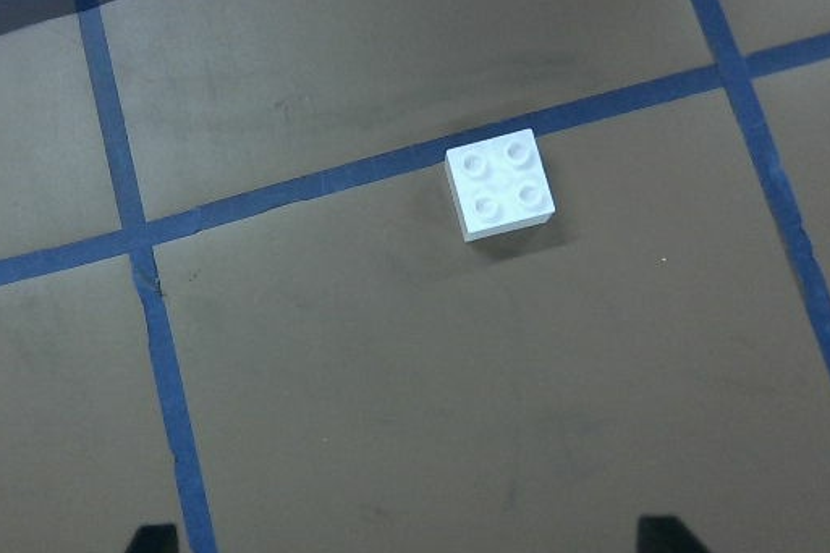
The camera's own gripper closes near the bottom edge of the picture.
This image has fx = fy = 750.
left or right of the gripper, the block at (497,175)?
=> right
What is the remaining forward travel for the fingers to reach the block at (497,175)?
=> 11.9 centimetres
